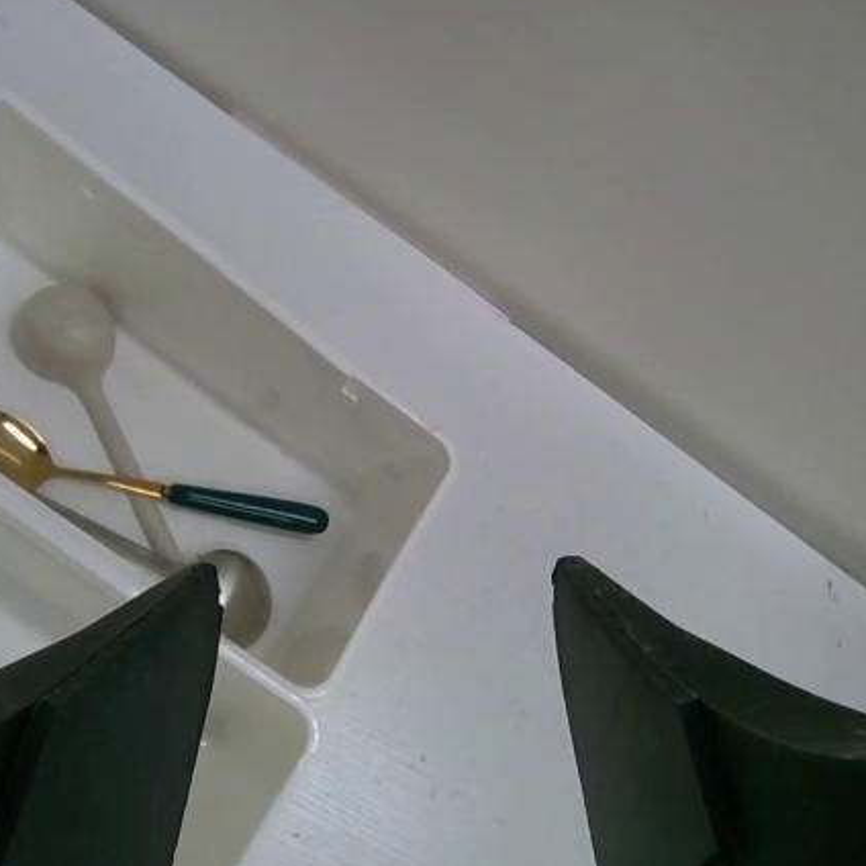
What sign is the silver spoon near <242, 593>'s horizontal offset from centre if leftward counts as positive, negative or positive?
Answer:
positive
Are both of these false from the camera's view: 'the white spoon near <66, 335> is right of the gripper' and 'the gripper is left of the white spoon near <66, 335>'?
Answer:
yes
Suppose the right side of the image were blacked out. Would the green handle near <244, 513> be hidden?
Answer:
no
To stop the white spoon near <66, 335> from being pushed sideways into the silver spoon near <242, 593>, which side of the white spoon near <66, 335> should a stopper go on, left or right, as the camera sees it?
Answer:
right
